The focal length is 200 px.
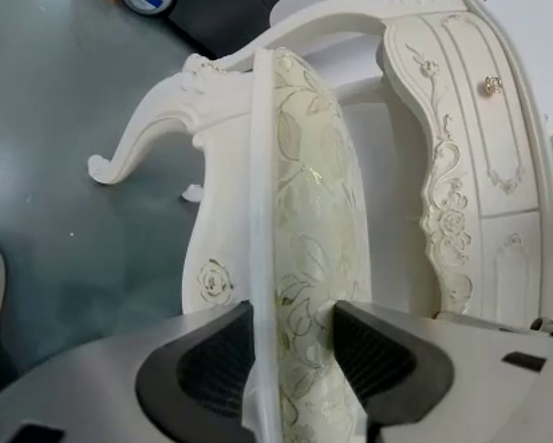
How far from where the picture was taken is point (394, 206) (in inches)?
23.24

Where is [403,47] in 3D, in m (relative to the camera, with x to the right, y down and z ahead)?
(0.210, -0.293, 0.233)

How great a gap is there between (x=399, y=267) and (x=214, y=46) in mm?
897

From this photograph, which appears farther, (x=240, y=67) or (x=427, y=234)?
(x=240, y=67)

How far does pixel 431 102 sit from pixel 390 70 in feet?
0.30

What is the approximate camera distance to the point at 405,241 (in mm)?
565

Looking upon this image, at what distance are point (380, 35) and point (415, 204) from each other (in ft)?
1.51

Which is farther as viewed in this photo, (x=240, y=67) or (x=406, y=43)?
(x=240, y=67)

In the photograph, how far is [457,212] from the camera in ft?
0.77

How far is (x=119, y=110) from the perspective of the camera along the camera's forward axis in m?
0.34

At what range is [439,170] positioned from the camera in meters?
0.24

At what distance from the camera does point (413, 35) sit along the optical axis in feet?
0.74

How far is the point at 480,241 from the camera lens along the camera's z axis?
223mm

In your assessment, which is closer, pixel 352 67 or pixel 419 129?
pixel 419 129

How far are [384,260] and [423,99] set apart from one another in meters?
0.51

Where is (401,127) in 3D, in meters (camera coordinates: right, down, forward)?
(0.395, -0.298, 0.536)

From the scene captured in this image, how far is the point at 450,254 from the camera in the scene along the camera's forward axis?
0.791 feet
